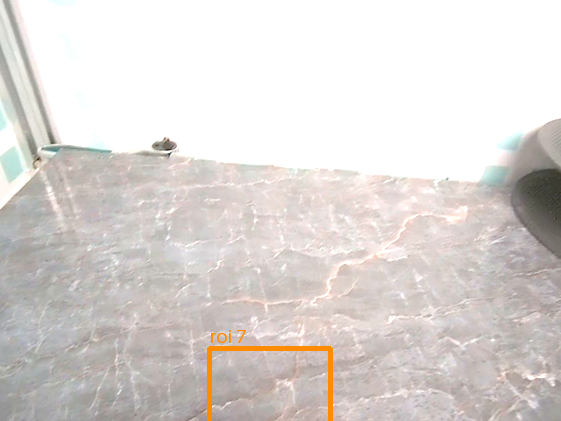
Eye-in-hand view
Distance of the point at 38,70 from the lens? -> 18.0 inches from the camera.
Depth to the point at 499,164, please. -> That's 18.5 inches.
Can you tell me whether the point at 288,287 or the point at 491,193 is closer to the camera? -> Going with the point at 288,287.
